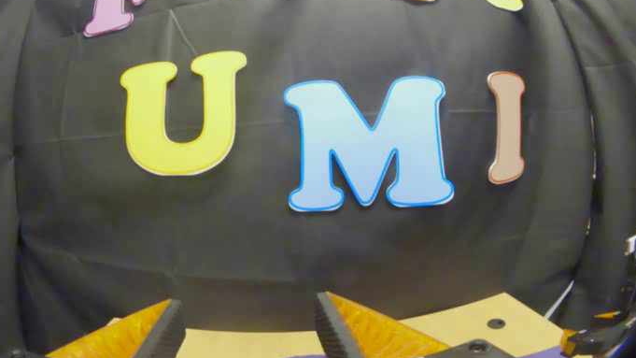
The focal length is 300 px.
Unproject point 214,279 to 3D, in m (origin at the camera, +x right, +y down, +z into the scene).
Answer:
(-0.271, 0.318, 0.744)

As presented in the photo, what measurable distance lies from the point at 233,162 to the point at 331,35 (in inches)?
19.36

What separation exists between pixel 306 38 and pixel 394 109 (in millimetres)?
329

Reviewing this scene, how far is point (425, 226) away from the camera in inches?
30.60

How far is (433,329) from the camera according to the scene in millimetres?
662

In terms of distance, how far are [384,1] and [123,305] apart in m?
1.382

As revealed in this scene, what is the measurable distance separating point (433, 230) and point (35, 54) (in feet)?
5.068

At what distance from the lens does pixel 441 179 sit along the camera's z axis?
770 mm

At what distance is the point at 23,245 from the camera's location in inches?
27.71

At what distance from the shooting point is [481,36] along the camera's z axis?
0.767m

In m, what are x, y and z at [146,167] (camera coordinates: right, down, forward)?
(-0.475, -0.033, 0.731)

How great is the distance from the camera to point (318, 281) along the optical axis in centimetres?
76.1

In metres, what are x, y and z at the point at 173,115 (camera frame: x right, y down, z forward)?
(-0.398, -0.203, 0.742)

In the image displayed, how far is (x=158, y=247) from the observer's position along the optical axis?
0.736m

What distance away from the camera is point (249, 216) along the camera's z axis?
2.448ft

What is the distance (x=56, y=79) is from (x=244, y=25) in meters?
0.705

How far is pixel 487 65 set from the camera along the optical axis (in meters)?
0.771

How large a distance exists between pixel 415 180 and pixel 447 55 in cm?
43.5
